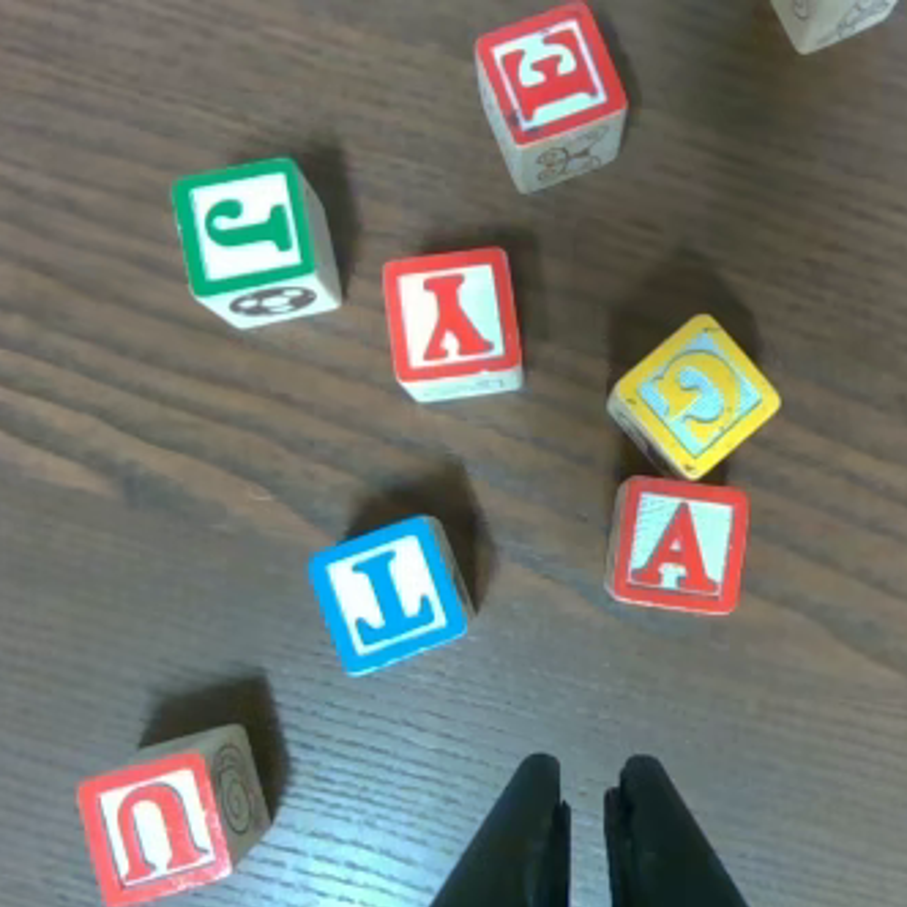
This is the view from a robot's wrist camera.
I want to know how far the yellow cube at 689,405 is from the camera. 214 millimetres
Find the true width of the yellow cube at 689,405. 33 millimetres
Do you know how wide the blue-faced cube at 386,577 is? 32 millimetres
How far are the yellow cube at 689,405 and the block at 252,219 from each other? 114 millimetres
What is the distance between the camera and the block at 252,219? 211 millimetres
